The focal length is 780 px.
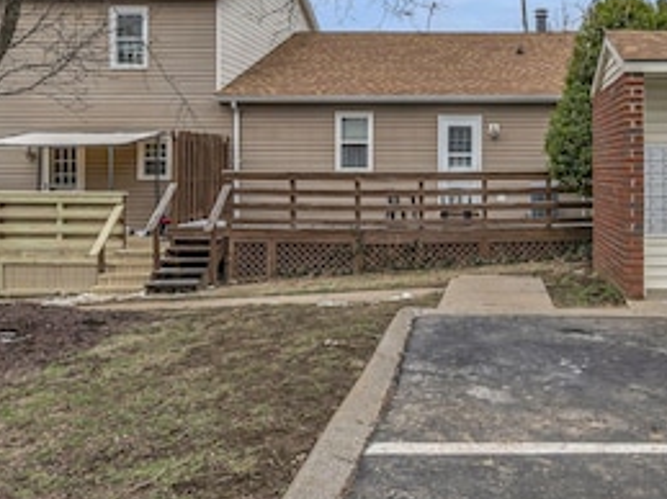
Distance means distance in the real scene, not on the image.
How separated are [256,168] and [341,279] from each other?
585 centimetres

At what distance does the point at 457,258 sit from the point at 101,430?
8.48 meters

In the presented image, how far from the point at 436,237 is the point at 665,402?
25.6 feet

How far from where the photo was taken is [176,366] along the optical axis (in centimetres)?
561

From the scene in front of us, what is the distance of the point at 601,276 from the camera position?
8955mm

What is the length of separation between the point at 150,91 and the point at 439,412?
13593 millimetres

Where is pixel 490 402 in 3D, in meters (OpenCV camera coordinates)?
(0.92, 0.87, 4.52)

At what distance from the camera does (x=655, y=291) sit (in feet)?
25.7

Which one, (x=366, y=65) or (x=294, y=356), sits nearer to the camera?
(x=294, y=356)

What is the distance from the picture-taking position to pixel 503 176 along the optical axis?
38.4ft

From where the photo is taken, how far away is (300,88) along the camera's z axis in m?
16.2

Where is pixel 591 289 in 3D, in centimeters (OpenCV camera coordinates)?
(281, 44, 822)

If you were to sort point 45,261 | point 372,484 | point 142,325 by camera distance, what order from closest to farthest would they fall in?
1. point 372,484
2. point 142,325
3. point 45,261

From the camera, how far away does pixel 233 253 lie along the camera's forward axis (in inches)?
513

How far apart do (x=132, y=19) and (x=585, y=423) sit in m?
14.8

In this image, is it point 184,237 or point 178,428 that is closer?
point 178,428

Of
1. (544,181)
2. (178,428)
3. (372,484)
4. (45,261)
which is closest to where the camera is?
(372,484)

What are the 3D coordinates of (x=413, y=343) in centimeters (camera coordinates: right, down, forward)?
(63, 70, 600)

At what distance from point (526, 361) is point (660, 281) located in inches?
131

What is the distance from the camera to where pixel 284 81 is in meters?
16.6

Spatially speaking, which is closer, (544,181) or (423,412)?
(423,412)

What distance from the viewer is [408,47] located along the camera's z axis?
1805 centimetres

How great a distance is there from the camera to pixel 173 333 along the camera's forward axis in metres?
6.91
